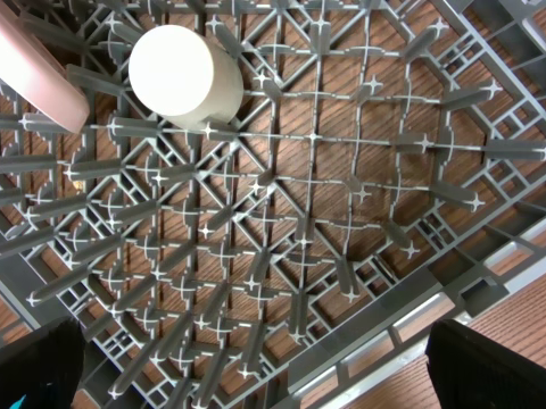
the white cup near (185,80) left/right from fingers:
left by 4.6cm
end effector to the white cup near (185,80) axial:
17.8cm
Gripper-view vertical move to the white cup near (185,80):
up
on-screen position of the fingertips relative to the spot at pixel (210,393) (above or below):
above
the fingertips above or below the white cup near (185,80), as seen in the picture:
below
